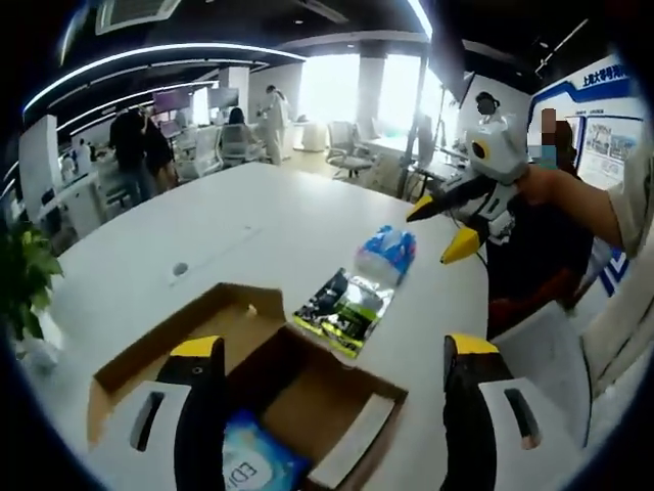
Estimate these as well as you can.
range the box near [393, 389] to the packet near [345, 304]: 19.8 cm
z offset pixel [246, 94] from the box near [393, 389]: 441.3 cm
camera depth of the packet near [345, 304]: 36.1 cm
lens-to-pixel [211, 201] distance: 66.0 cm
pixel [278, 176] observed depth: 89.1 cm
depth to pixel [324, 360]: 21.3 cm
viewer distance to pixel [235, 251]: 45.4 cm
